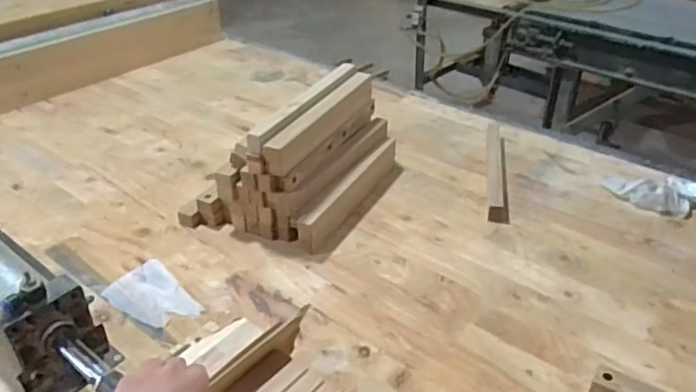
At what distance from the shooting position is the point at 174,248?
0.940m

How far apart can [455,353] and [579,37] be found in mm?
1687

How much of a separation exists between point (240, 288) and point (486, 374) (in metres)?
0.367

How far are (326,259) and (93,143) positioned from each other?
62.9cm

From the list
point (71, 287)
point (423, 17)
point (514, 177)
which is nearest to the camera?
point (71, 287)

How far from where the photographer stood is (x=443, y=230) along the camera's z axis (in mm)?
975

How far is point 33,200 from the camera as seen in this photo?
106.4cm

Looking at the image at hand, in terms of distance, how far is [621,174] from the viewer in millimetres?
1089

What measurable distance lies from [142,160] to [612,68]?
1678 mm

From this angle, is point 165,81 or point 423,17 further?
point 423,17

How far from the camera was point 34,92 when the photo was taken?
140.0 centimetres

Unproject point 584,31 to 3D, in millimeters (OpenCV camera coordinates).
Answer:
(842, -584, 2085)

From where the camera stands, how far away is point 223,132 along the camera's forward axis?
1265mm

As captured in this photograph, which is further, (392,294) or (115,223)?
(115,223)

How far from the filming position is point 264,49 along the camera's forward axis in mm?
1749

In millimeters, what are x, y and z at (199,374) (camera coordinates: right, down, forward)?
(-135, 162, 533)

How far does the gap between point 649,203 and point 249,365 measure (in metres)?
0.750

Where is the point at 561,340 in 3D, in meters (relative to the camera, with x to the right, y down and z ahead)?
(0.285, 0.192, 0.781)

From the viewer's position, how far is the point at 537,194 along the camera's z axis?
3.537 ft

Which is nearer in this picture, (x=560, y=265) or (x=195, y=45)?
(x=560, y=265)

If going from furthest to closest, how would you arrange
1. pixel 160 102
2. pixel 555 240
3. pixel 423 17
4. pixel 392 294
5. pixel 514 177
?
pixel 423 17 > pixel 160 102 > pixel 514 177 > pixel 555 240 > pixel 392 294

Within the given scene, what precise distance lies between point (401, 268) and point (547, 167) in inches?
16.68

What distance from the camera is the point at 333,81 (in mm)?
1019
